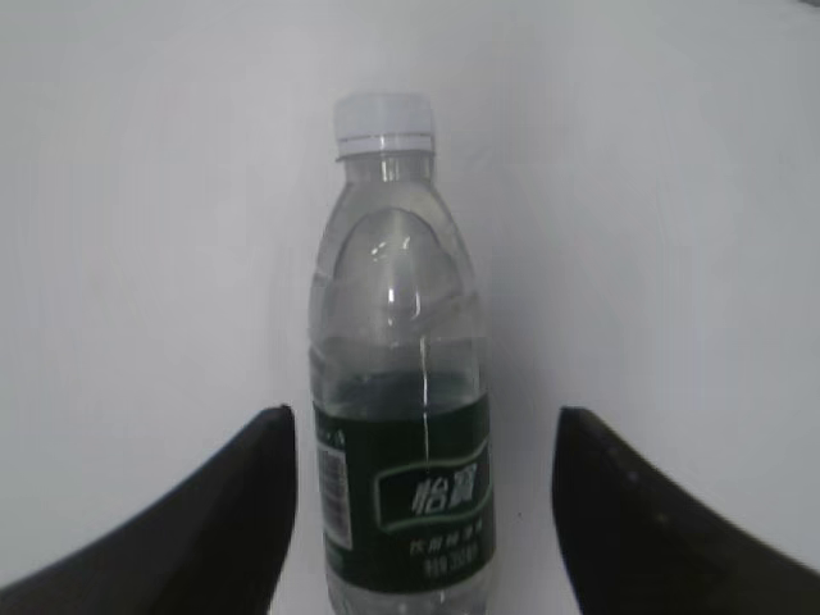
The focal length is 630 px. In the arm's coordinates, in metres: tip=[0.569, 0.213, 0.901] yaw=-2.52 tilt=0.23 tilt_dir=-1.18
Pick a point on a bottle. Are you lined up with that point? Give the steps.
Bottle: at (397, 323)
Where the gripper would land: (408, 371)
Gap right in the picture ≈ -0.004 m
Gap up in the picture ≈ 0.014 m
Picture right, in the arm's axes = (cos(yaw), sin(yaw)) = (cos(-2.52), sin(-2.52)) = (-0.813, -0.582)
Picture up, in the arm's axes = (-sin(yaw), cos(yaw)) = (0.582, -0.813)
Move = gap right × picture right + gap up × picture up = -0.004 × (-0.813, -0.582) + 0.014 × (0.582, -0.813) = (0.011, -0.009) m
New position = tip + move = (0.569, 0.213) + (0.011, -0.009) = (0.580, 0.204) m
Length of the move = √(0.011² + (-0.009)²) = 0.014 m
Lined up (within 0.02 m)? 0.014 < 0.02, so yes
